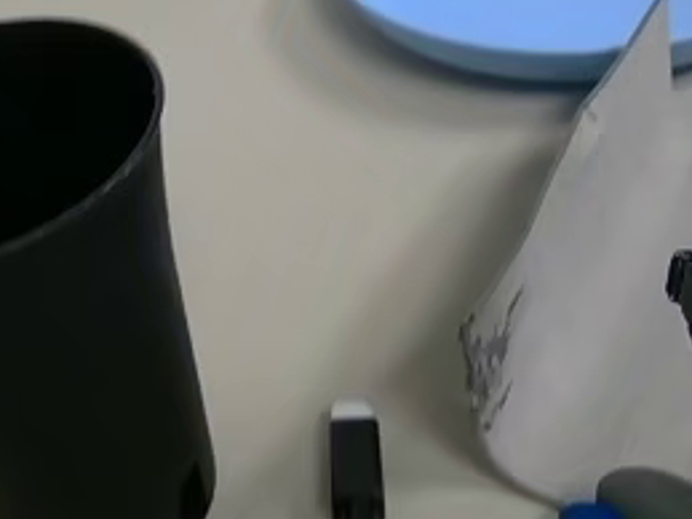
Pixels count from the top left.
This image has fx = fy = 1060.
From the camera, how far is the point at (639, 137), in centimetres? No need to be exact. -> Approximately 31 centimetres
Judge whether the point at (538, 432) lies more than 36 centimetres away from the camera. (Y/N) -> N
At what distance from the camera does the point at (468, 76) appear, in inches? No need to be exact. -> Approximately 15 inches
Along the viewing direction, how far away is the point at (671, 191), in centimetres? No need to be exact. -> Approximately 32 centimetres
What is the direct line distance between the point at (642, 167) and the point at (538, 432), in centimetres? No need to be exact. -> Approximately 9 centimetres
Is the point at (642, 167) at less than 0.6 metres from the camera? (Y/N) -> Y
